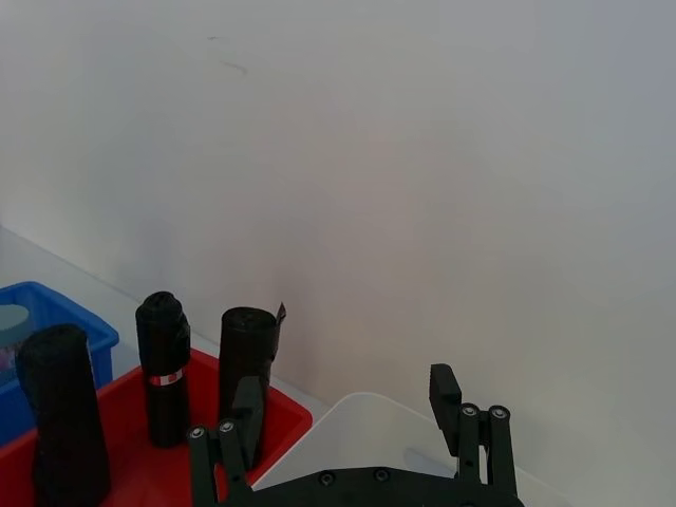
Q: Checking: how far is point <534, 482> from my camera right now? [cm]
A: I'd estimate 30.5 centimeters.
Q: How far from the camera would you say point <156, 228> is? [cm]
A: Estimated at 56.1 centimeters.
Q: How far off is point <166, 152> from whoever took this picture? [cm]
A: 50.6 centimeters.
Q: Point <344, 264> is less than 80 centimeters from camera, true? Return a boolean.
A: true
